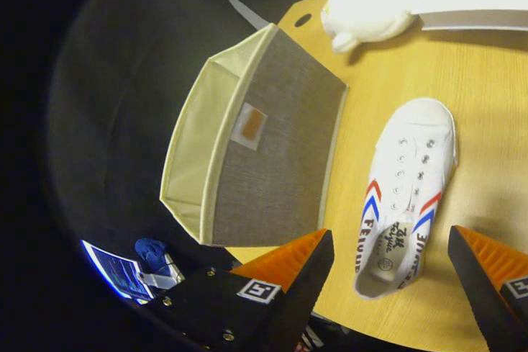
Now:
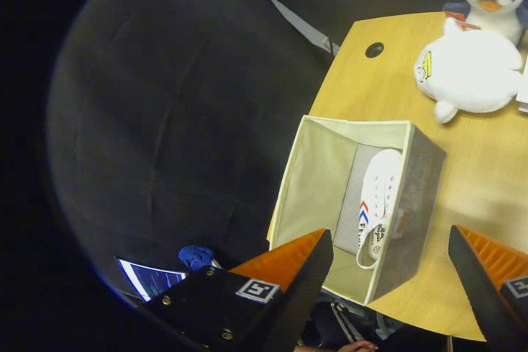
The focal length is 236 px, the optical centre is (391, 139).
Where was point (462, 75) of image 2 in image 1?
[353, 2]
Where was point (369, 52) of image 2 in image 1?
[298, 23]
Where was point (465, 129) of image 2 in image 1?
[371, 62]
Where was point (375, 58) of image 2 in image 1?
[302, 26]
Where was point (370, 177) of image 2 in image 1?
hidden
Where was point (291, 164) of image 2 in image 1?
[191, 102]
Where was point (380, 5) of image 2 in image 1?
out of view
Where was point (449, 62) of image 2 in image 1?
out of view
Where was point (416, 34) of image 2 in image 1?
hidden
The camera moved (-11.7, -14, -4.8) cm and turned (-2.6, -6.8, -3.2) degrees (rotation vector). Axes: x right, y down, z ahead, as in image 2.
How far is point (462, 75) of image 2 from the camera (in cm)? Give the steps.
In image 1: (353, 2)
Lens distortion: too large to triangulate
Estimated depth ≈ 33.7 cm
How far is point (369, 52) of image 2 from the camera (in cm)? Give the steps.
In image 1: (298, 23)
Lens distortion: too large to triangulate
Estimated depth ≈ 62.0 cm
